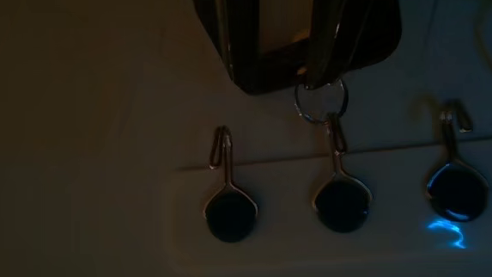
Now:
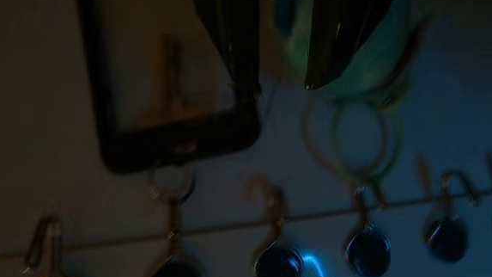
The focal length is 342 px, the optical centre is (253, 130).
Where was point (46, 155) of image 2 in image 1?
[217, 77]
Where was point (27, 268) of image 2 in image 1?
[206, 179]
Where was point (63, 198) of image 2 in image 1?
[233, 115]
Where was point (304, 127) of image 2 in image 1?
[480, 33]
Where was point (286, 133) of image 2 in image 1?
[458, 42]
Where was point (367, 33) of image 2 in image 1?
on the gripper
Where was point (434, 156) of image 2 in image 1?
out of view
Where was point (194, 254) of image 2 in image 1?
[359, 172]
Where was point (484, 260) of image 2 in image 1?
out of view
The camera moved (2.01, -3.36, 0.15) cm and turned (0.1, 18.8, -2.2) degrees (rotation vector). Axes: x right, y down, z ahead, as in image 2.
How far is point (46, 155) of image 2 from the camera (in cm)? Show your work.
In image 1: (217, 77)
Lens distortion: small
With the camera's turn undone = (217, 77) rotated by (-0.1, -18.8, 2.2) degrees = (97, 69)
Parallax in y = 69 − 155 = -86 px
Pixels from centre = 69 − 130 = -61 px
Depth = (focal length × move down − pixels from centre × move ahead) ÷ parallax = (342 × (-3.36) − (-61) × 0.15) ÷ (-86) = (-1149.12 − (-9.15)) ÷ (-86) = -1139.97 ÷ (-86) = 13.3 cm
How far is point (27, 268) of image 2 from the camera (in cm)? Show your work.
In image 1: (206, 179)
Lens distortion: small
With the camera's turn undone = (206, 179) rotated by (-0.1, -18.8, 2.2) degrees = (79, 181)
Parallax in y = 181 − 268 = -87 px
Pixels from centre = 181 − 130 = 51 px
Depth = (focal length × move down − pixels from centre × move ahead) ÷ parallax = (342 × (-3.36) − 51 × 0.15) ÷ (-87) = (-1149.12 − 7.65) ÷ (-87) = -1156.77 ÷ (-87) = 13.3 cm
